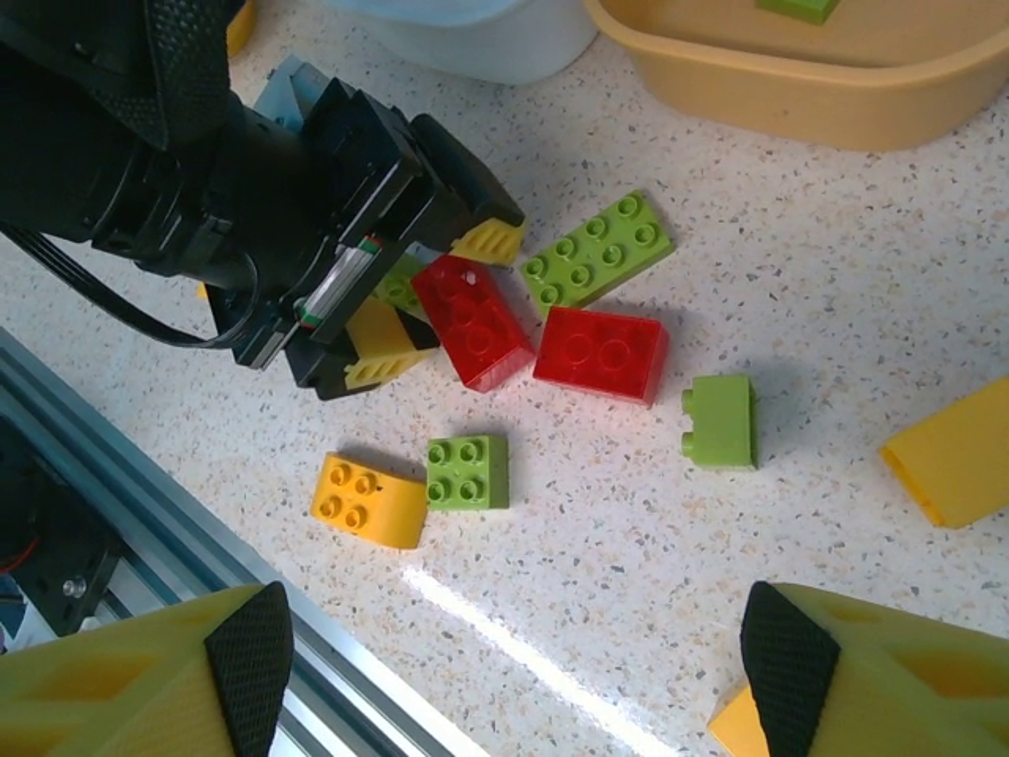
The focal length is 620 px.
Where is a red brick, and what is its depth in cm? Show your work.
Location: (599, 354)
Edges: (542, 337), (664, 365)
Size in the image = sqrt((664 - 542)**2 + (365 - 337)**2) = 125 px
Actual size ~ 5.1 cm
Depth = focal length * actual size / size in the image = 620 * 5.1 / 125 = 25.3 cm
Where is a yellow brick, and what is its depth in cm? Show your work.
Location: (369, 500)
Edges: (360, 537), (381, 470)
Size in the image = sqrt((381 - 360)**2 + (537 - 470)**2) = 70 px
Actual size ~ 3.3 cm
Depth = focal length * actual size / size in the image = 620 * 3.3 / 70 = 29.2 cm
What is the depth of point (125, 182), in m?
0.15
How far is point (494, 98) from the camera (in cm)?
32.4
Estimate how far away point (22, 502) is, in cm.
40.0
